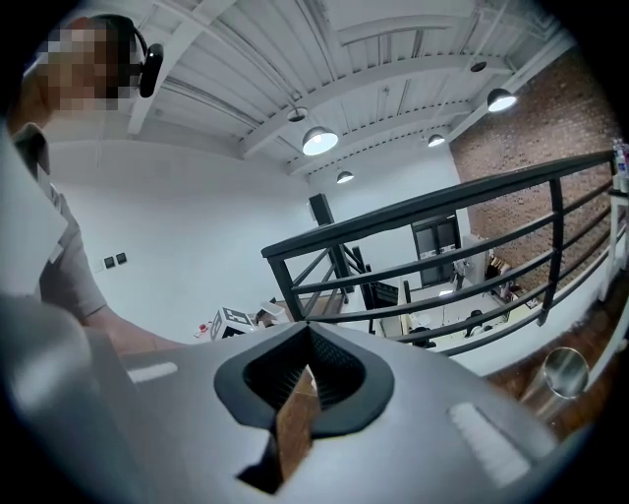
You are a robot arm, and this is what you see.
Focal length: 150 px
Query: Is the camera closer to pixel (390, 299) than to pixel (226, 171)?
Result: no
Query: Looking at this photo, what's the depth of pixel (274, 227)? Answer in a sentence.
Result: It's about 2.97 m away.
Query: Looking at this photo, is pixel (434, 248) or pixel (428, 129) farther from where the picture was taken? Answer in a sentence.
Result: It's pixel (434, 248).
